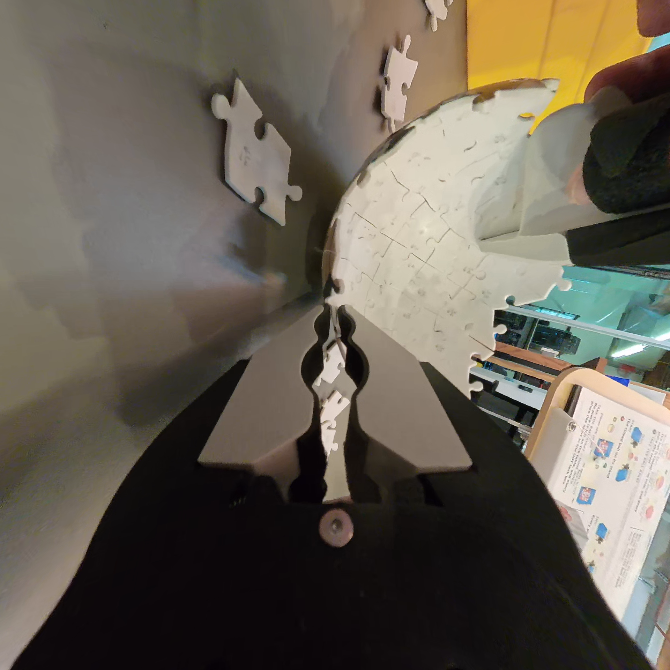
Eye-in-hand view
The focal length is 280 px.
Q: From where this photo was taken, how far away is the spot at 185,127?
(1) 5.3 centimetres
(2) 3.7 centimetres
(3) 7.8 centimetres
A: 3
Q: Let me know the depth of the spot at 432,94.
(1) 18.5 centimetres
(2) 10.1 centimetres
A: 1
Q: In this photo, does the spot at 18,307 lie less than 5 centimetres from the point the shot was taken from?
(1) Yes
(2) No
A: 2
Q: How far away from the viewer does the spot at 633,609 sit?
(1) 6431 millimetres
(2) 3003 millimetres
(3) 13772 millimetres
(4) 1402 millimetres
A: 2
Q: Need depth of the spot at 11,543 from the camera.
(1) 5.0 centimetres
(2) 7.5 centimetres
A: 2
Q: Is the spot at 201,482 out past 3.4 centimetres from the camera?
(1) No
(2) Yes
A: 2
